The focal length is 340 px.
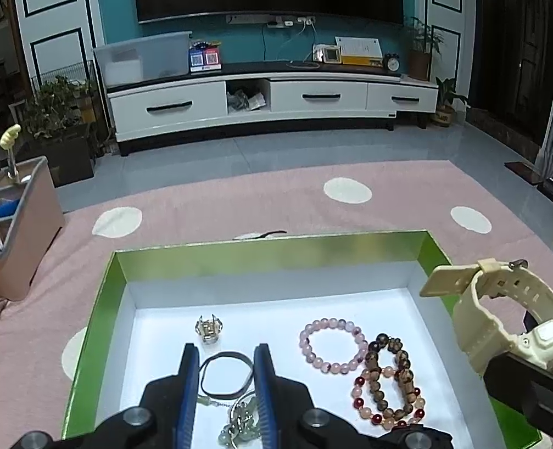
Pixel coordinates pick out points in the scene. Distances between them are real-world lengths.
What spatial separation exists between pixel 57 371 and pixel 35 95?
1869 mm

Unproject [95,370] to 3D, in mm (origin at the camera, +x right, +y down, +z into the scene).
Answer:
(-116, 94, 182)

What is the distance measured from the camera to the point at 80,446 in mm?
59

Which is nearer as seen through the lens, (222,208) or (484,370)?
(484,370)

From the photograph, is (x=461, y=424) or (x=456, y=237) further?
(x=456, y=237)

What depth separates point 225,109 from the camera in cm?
172.4

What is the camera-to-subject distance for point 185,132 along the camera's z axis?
1747 mm

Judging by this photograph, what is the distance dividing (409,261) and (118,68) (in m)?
1.666

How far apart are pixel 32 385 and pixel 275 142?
172.9 centimetres

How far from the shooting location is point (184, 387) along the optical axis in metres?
0.085

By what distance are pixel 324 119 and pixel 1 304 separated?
191.2 centimetres

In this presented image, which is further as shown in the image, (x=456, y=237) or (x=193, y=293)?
(x=456, y=237)

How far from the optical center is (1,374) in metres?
0.211

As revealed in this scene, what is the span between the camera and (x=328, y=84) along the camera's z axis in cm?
180.3

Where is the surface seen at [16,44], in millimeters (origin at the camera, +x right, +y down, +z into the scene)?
(-1436, -1141, 1329)

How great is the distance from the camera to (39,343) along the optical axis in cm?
24.7

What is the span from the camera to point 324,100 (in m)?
1.854
